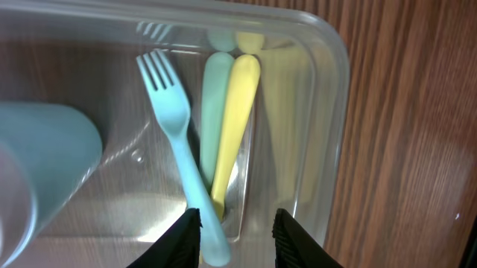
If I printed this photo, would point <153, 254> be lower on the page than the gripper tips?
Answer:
yes
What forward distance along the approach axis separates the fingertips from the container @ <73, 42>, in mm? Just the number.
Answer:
91
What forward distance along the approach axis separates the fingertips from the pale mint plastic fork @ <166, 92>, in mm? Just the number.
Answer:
82
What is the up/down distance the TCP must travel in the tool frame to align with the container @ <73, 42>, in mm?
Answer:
up: 58
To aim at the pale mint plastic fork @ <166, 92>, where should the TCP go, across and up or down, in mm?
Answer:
left: 47; up: 28
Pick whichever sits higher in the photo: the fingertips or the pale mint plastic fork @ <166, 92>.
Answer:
the pale mint plastic fork @ <166, 92>
